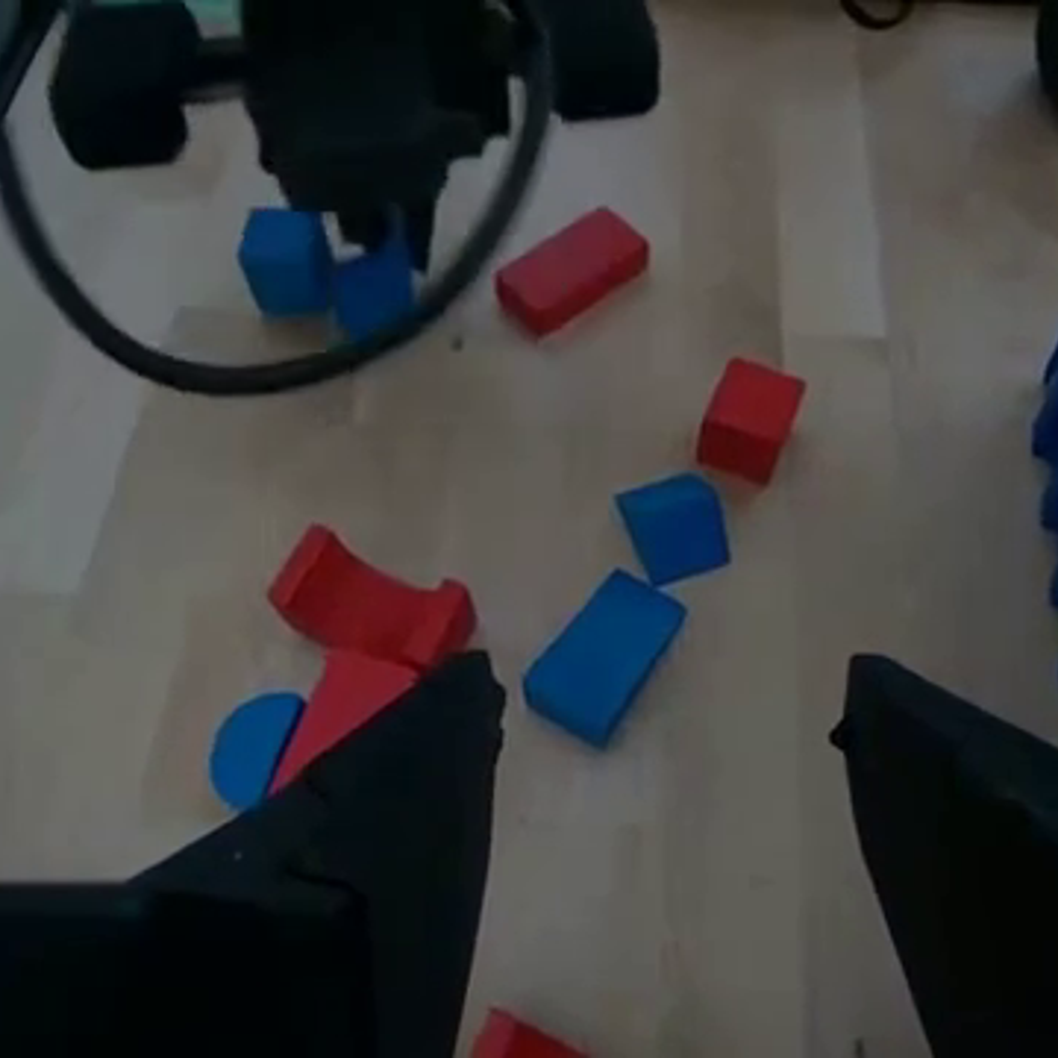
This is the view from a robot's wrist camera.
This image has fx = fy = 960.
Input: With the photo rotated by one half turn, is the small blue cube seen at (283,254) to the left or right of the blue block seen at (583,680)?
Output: right
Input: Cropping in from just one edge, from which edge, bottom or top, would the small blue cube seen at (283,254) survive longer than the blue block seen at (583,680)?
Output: bottom
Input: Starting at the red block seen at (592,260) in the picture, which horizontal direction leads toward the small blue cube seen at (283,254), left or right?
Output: left
